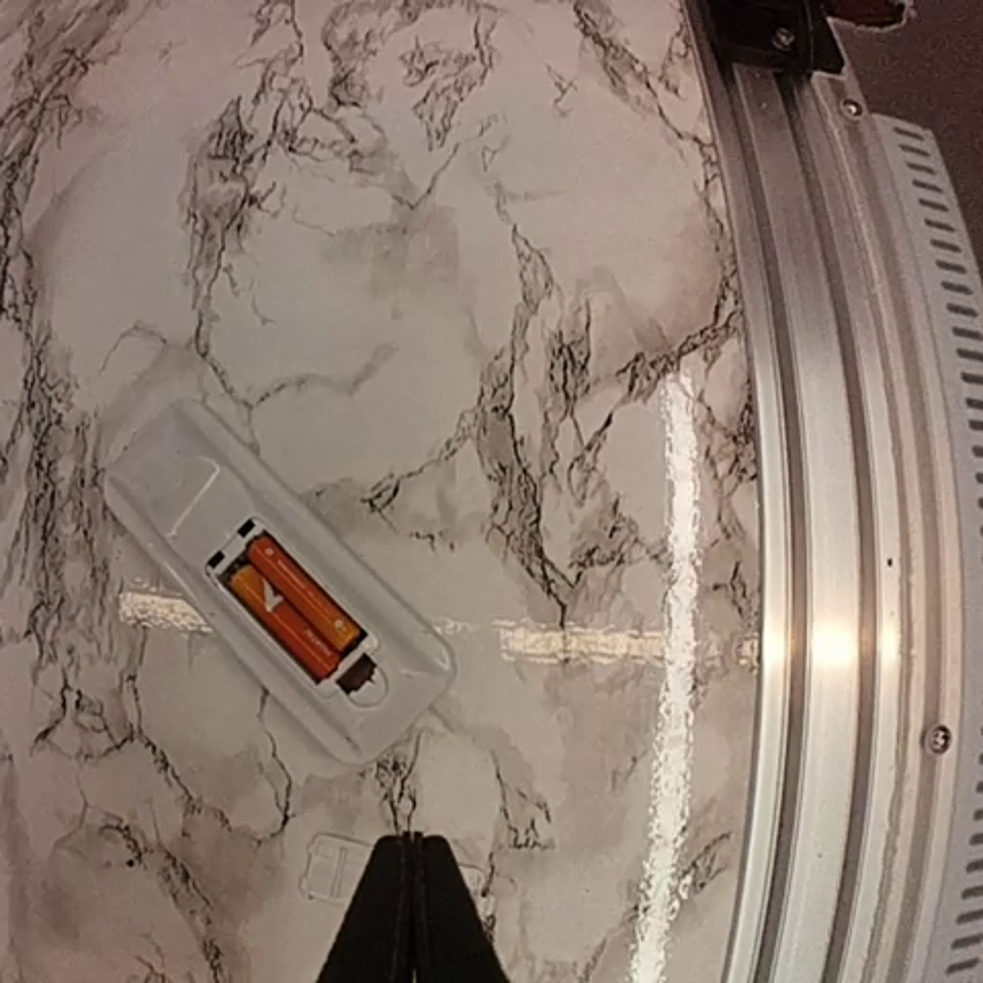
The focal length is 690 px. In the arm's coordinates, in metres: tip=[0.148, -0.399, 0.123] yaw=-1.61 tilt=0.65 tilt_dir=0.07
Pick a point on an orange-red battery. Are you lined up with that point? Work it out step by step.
Orange-red battery: at (277, 615)
Spot straight below the gripper: (448, 759)
Gap right in the picture: about -0.049 m
Gap up in the picture: about 0.046 m
Picture right, in the arm's axes = (cos(yaw), sin(yaw)) = (cos(-1.61), sin(-1.61)) = (-0.039, -0.999)
Picture up, in the arm's axes = (-sin(yaw), cos(yaw)) = (0.999, -0.039)
Move = gap right * picture right + gap up * picture up = -0.049 * (-0.039, -0.999) + 0.046 * (0.999, -0.039) = (0.048, 0.047) m
Goal = tip + move = (0.148, -0.399) + (0.048, 0.047) = (0.196, -0.352) m
Length of the move = sqrt(0.048^2 + 0.047^2) = 0.067 m
Lined up (within 0.02 m)? 0.067 >= 0.02, so no
